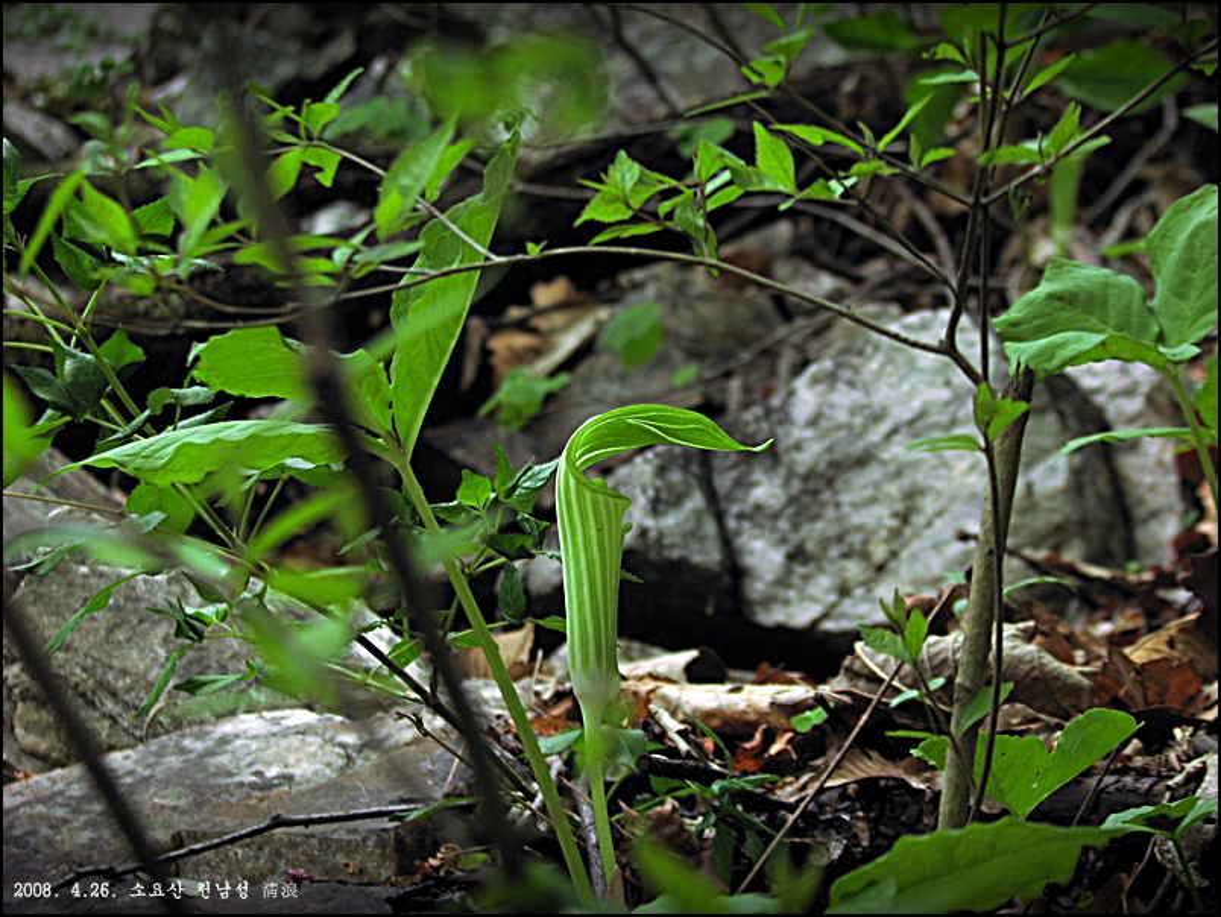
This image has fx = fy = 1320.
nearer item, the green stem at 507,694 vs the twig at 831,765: The green stem
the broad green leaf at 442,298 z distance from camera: 554 millimeters
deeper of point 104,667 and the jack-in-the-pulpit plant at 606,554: Point 104,667
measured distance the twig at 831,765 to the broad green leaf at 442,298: 297 millimeters
